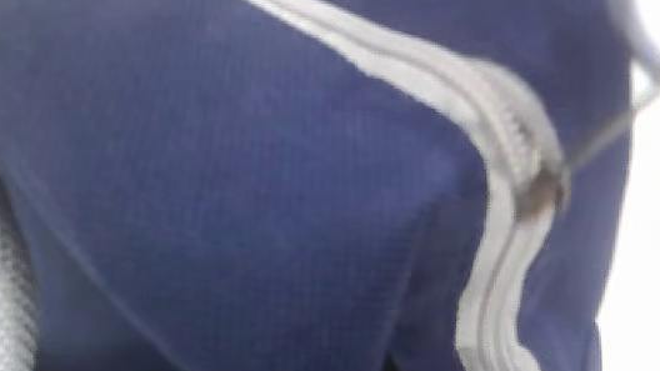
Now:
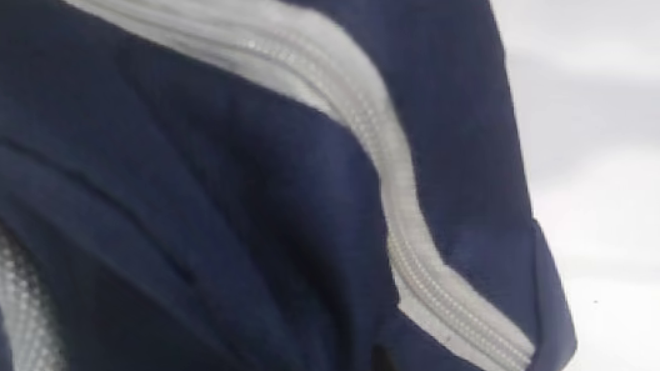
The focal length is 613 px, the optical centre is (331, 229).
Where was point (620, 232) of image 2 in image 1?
out of view
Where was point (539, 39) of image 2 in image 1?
out of view
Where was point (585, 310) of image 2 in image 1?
out of view
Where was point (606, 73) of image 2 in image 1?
out of view
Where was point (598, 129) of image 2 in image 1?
out of view
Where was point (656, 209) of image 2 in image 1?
out of view
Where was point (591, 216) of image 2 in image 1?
out of view
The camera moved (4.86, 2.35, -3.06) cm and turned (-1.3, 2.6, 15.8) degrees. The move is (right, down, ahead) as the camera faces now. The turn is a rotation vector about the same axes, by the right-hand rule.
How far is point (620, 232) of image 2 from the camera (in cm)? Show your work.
In image 1: out of view, so can't triangulate
Depth ≈ 32.5 cm
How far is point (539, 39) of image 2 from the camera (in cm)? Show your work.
In image 1: out of view, so can't triangulate
Depth ≈ 41.5 cm
